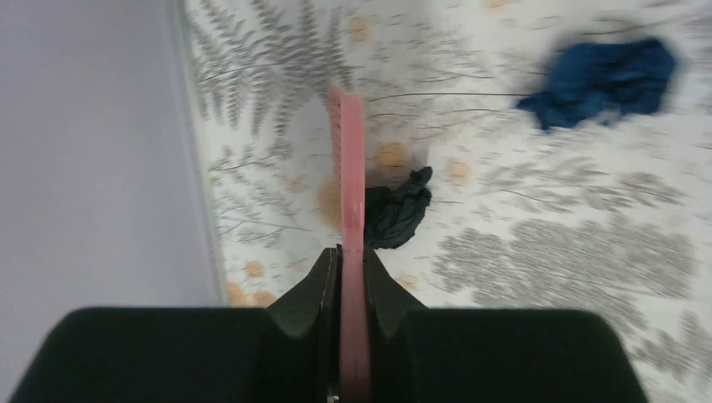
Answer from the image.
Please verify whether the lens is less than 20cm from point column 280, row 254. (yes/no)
No.
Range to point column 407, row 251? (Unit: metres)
~0.273m.
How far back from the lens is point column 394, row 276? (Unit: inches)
~11.3in.
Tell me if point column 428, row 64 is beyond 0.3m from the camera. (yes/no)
No.
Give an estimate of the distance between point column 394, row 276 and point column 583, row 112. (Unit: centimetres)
~17.1cm.
